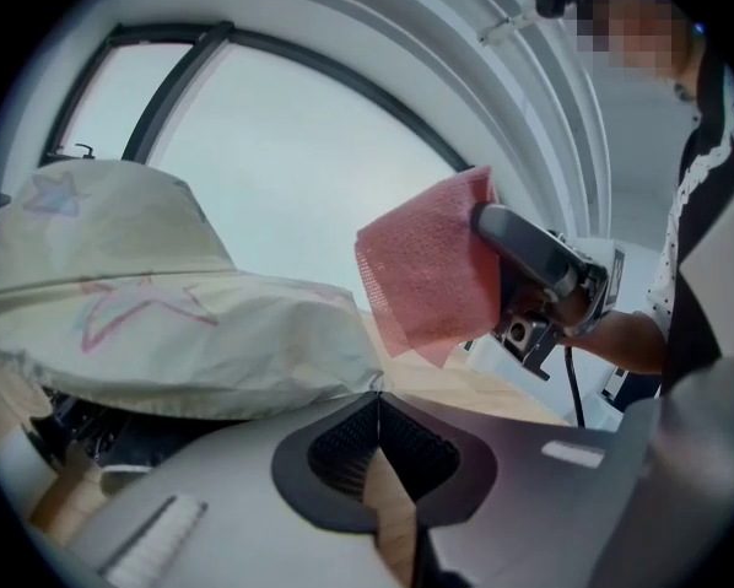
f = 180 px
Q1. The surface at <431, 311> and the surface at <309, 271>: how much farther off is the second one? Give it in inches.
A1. About 29.9 inches further away.

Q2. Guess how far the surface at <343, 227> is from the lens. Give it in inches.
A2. 35.3 inches, roughly.

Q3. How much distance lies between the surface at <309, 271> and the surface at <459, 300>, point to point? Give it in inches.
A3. Close to 33.6 inches.

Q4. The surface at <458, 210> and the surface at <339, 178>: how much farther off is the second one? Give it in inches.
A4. Roughly 27.5 inches.

